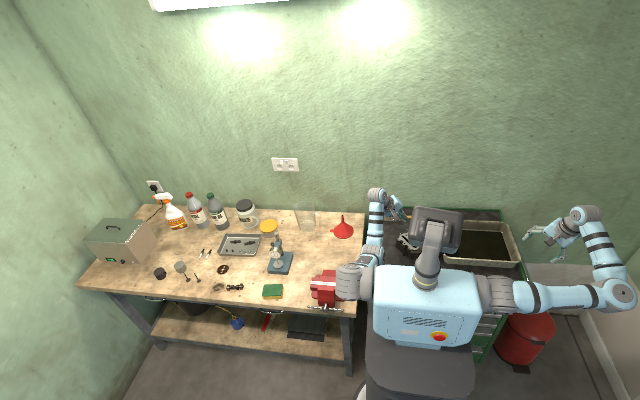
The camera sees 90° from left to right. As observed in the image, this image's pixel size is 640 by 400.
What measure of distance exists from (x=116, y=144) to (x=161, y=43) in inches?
29.69

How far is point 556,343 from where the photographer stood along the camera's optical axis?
208.2cm

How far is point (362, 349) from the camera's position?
2.177m

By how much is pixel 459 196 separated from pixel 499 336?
3.286ft

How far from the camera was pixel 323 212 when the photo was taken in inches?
75.94

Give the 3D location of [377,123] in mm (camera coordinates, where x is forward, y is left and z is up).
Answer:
(1500, -271, 360)

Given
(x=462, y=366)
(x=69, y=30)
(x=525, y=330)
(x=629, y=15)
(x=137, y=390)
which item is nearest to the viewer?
(x=462, y=366)

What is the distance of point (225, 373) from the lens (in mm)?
2148

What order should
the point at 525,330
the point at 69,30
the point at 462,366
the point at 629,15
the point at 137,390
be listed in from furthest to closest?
the point at 137,390 > the point at 525,330 > the point at 69,30 > the point at 629,15 > the point at 462,366

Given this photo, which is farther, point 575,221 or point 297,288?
point 297,288

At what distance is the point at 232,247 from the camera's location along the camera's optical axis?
1783 mm

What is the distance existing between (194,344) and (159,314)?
0.334 meters

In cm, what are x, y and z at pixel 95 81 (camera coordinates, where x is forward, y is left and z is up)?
(160.5, 113.0, 59.7)

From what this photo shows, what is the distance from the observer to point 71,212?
5.590 feet

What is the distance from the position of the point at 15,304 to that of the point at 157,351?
3.541ft

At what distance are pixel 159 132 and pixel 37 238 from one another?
767 mm

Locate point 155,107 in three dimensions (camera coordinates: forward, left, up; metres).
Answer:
(1.648, 0.850, 0.478)

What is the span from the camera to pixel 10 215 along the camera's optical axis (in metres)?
1.424

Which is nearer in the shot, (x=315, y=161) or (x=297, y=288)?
(x=297, y=288)

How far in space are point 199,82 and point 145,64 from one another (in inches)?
10.28

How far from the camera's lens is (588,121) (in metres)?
1.334

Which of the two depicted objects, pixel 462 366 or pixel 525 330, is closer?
pixel 462 366

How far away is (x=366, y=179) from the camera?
1.727 meters
